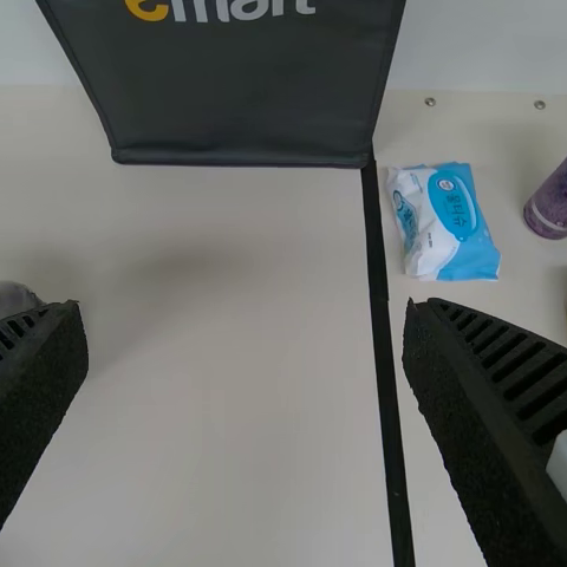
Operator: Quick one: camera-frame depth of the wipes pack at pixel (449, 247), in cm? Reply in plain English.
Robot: From the lens, the wipes pack at pixel (449, 247) is about 43.9 cm away.
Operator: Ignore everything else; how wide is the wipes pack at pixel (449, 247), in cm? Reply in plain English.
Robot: From the image, the width of the wipes pack at pixel (449, 247) is estimated at 8.0 cm.
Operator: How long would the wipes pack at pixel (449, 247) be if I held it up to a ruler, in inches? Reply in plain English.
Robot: Measured along its longest side, the wipes pack at pixel (449, 247) is about 4.6 in.
